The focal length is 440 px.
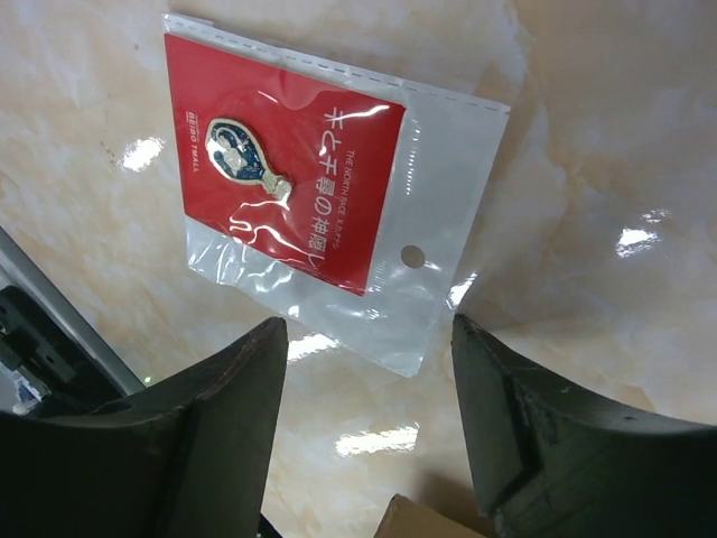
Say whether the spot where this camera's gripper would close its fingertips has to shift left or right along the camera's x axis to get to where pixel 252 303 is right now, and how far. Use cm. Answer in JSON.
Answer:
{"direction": "left", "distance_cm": 4.8}

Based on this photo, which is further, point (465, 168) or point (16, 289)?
point (16, 289)

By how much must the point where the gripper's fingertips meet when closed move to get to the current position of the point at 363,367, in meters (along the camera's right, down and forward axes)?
(-0.001, 0.021, 0.031)

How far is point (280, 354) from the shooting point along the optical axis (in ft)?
0.448

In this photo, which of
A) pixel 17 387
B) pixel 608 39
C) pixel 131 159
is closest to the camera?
pixel 608 39

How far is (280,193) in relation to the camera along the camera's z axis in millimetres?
141

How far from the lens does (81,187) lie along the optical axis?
0.191 metres

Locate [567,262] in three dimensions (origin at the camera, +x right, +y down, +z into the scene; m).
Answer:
(0.058, -0.002, 0.125)

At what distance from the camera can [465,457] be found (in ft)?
0.607

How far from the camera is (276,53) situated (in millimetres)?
122

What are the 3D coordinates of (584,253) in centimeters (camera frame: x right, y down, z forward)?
(6.2, -0.4, 12.2)

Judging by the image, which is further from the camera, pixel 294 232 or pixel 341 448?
pixel 341 448

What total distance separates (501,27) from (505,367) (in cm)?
7.9

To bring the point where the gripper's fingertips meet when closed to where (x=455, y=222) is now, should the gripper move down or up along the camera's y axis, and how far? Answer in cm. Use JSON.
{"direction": "up", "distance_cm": 3.3}

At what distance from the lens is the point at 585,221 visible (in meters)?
0.117

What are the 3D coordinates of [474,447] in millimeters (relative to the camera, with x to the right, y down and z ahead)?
(28, 46, 112)

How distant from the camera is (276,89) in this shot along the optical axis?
0.126 metres

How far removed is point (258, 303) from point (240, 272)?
0.055 ft

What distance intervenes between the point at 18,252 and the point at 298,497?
0.698 ft

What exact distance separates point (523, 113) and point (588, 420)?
0.254 feet

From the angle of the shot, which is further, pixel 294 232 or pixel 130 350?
pixel 130 350

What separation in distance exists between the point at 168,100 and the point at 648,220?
0.152 metres

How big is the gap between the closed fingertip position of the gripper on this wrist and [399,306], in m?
0.013

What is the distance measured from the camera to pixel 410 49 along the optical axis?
11.1cm

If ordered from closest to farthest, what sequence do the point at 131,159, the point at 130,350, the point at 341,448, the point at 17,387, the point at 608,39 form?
1. the point at 608,39
2. the point at 131,159
3. the point at 341,448
4. the point at 130,350
5. the point at 17,387

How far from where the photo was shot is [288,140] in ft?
0.429

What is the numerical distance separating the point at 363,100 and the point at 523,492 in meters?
0.098
